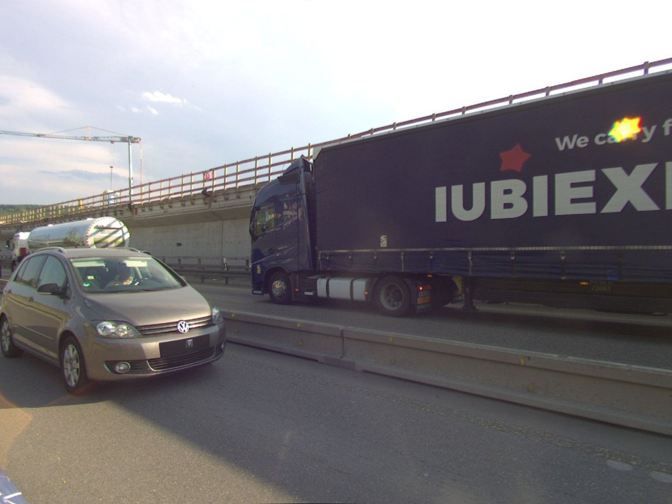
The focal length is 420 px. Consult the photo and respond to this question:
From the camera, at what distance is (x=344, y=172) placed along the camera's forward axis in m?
10.1

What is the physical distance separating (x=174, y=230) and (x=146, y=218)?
2.46 meters

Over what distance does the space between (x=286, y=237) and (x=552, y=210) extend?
6.44 meters

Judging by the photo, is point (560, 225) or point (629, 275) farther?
point (560, 225)

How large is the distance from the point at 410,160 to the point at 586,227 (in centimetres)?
352

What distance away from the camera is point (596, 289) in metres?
7.50

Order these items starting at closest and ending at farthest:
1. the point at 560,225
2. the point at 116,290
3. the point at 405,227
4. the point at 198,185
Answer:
the point at 116,290, the point at 560,225, the point at 405,227, the point at 198,185

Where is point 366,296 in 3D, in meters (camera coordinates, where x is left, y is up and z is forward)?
(-0.69, -1.01, 9.84)

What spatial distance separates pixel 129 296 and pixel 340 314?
18.1ft

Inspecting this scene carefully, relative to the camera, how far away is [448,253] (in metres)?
8.52

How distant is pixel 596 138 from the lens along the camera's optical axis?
705cm

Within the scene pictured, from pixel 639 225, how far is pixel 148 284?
749 centimetres

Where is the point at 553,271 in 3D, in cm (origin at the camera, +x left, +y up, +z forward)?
(-369, -32, 738)

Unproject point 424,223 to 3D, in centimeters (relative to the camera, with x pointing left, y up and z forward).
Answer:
(-184, 57, 885)

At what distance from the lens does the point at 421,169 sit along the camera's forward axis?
8.85 m

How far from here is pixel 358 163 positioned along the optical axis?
32.4 ft

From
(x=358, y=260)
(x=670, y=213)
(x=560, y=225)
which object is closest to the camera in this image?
(x=670, y=213)

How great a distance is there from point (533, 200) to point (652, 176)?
1.64 m

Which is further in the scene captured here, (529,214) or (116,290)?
(529,214)

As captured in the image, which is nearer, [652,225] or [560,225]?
[652,225]

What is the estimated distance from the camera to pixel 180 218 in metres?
27.1

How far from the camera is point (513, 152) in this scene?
306 inches

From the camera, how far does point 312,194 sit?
10821 millimetres
